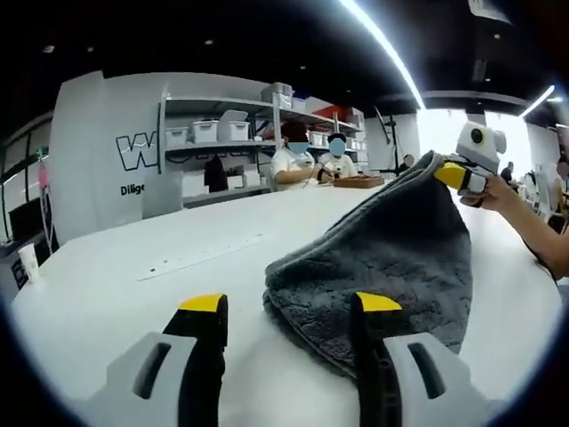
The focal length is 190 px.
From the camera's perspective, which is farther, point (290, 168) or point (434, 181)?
point (290, 168)

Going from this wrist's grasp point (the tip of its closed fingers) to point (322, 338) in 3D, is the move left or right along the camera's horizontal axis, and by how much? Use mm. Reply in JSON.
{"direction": "right", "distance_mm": 29}

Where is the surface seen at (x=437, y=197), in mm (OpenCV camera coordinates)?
(166, -18, 158)

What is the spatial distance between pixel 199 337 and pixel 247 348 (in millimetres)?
86

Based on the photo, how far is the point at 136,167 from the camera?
1.634m

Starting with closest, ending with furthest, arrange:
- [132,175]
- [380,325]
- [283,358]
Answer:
[380,325]
[283,358]
[132,175]

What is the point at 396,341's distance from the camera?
0.052 metres

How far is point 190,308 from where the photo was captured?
83 mm

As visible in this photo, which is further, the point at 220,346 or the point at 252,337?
the point at 252,337

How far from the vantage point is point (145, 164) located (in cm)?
171.5

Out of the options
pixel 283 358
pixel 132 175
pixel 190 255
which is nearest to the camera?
pixel 283 358

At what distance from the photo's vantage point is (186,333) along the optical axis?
0.061m

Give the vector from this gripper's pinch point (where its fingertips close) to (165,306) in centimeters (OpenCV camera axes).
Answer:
(-14.1, 5.9, 4.1)

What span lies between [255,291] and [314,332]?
3.86 inches

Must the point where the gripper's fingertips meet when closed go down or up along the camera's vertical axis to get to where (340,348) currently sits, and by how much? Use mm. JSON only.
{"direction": "down", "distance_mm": 49}

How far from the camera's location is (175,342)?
0.052 m

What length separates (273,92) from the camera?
2495mm

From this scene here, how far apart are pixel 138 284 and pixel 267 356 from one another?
9.00 inches

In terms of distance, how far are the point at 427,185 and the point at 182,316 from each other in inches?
9.19

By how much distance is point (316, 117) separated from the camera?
3199 millimetres

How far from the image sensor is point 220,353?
0.067m

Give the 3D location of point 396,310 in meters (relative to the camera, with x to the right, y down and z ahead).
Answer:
(0.056, 0.050, 0.076)

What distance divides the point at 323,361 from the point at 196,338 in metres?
0.098

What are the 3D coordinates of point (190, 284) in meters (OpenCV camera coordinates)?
(-0.133, 0.097, 0.218)

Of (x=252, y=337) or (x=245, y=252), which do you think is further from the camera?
(x=245, y=252)

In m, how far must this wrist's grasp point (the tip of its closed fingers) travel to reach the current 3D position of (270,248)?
0.204

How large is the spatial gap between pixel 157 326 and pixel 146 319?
0.076 feet
